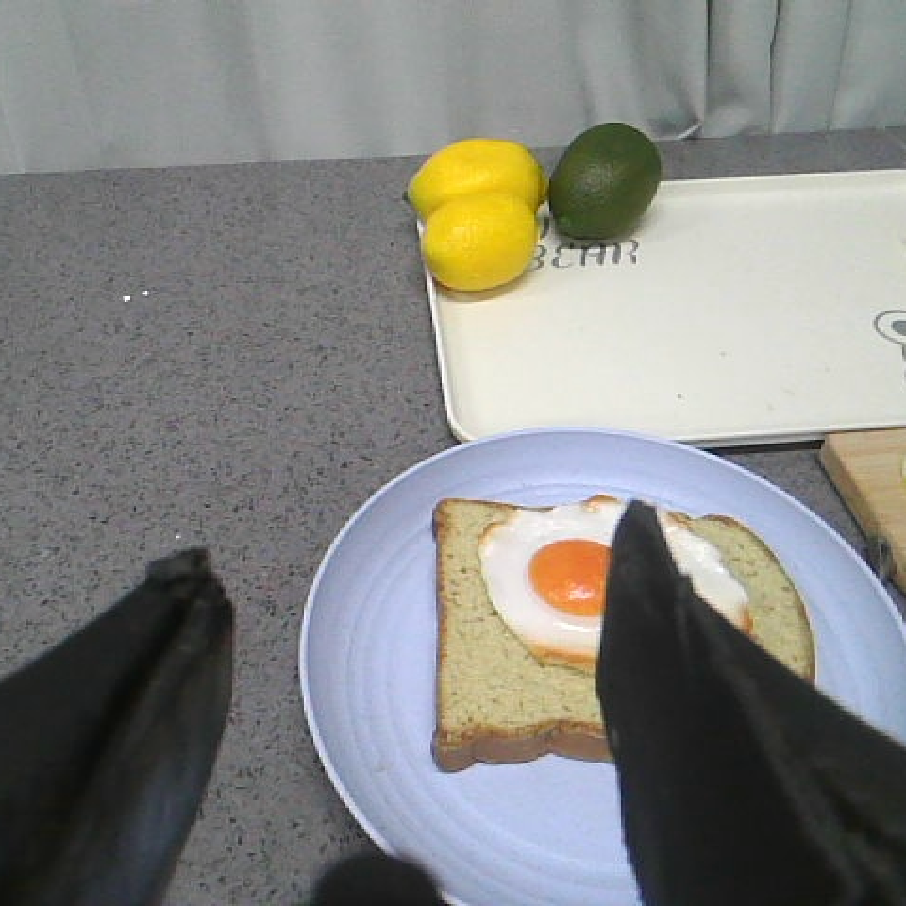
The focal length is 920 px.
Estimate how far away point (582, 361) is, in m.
0.52
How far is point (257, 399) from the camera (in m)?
0.50
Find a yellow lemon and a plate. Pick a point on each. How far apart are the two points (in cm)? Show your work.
Yellow lemon: at (480, 236), depth: about 53.7 cm
Plate: at (510, 835), depth: about 31.5 cm
Difference in the image plane: about 24.4 cm
Depth difference = 53.7 - 31.5 = 22.2 cm
Total distance = sqrt(difference in the image plane^2 + depth difference^2) = sqrt(24.4^2 + 22.2^2) = 33.0 cm
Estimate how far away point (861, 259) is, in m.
0.59
